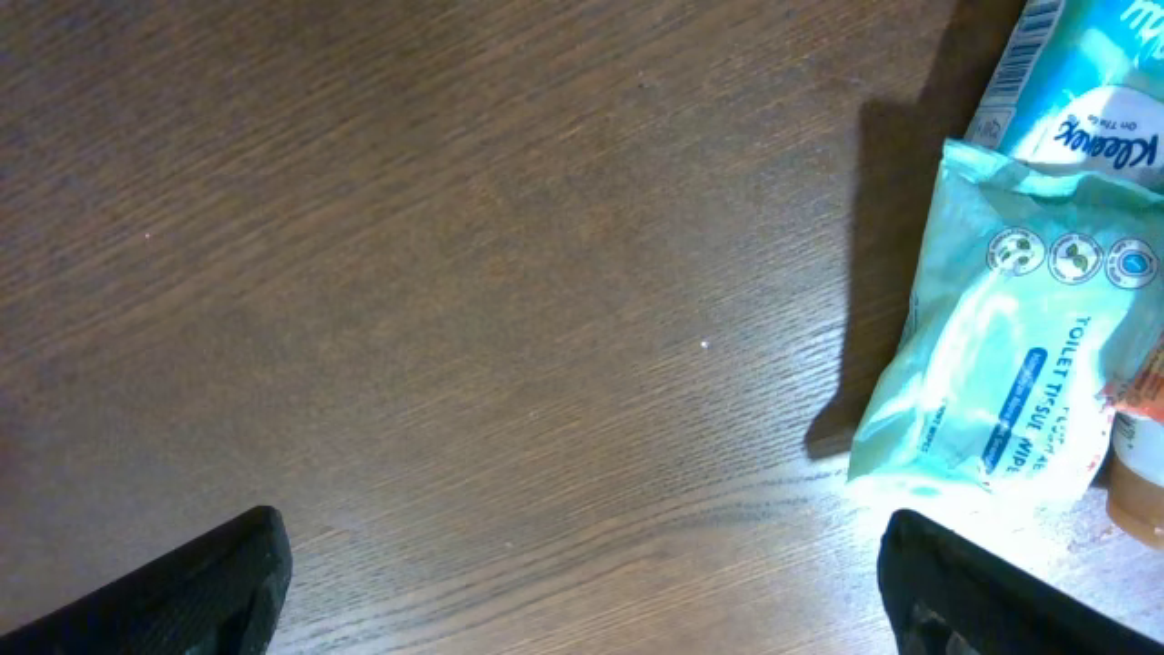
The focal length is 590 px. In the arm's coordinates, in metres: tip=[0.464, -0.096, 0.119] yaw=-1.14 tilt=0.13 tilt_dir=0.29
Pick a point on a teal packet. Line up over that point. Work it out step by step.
Teal packet: at (1037, 299)
Where the gripper would land: (572, 319)
Gap right in the image ≈ 0.134 m
Gap up in the image ≈ 0.019 m
Image right, in the arm's axes = (cos(yaw), sin(yaw)) = (cos(-1.14), sin(-1.14)) = (0.418, -0.909)
Image up, in the arm's axes = (-sin(yaw), cos(yaw)) = (0.909, 0.418)
Move = gap right × image right + gap up × image up = 0.134 × (0.418, -0.909) + 0.019 × (0.909, 0.418) = (0.073, -0.114) m
Target = tip + move = (0.464, -0.096) + (0.073, -0.114) = (0.537, -0.210) m
Length of the move = √(0.073² + (-0.114)²) = 0.135 m
Lined up before the move (within 0.02 m)? 0.135 ≥ 0.02, so no
